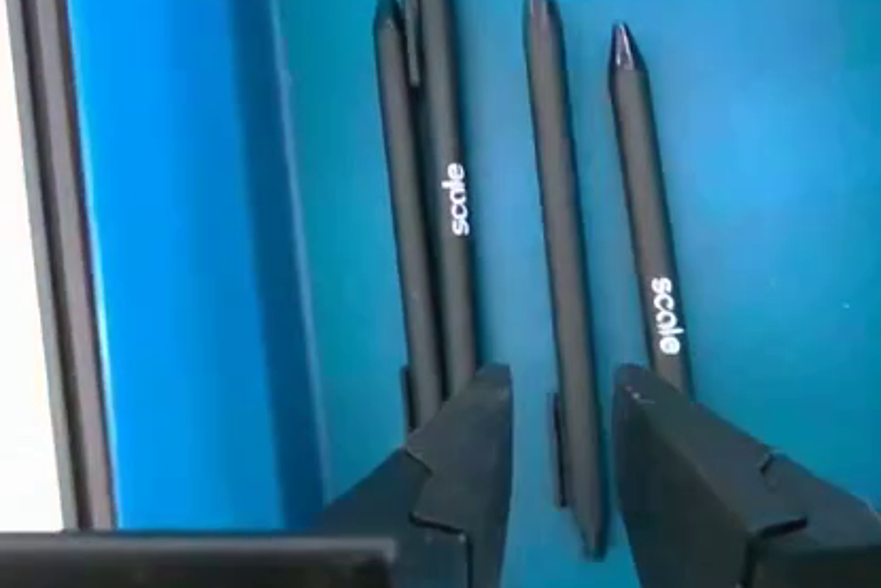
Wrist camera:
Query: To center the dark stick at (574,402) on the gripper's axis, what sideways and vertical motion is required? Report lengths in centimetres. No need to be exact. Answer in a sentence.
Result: You'd move 1cm to the right and 3cm down.
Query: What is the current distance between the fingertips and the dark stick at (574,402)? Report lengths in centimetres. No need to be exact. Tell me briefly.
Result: roughly 7cm
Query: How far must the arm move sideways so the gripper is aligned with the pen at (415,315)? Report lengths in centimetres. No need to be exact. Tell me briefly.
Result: From here, 3cm to the left.
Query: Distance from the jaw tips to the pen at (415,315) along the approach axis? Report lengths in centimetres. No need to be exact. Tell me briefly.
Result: 7cm forward.
